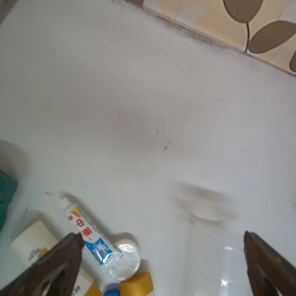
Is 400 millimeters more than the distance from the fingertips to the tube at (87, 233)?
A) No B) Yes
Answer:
B
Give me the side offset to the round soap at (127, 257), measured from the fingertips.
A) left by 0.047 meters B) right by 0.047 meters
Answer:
A
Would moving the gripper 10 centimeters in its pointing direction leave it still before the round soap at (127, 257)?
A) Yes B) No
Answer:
B
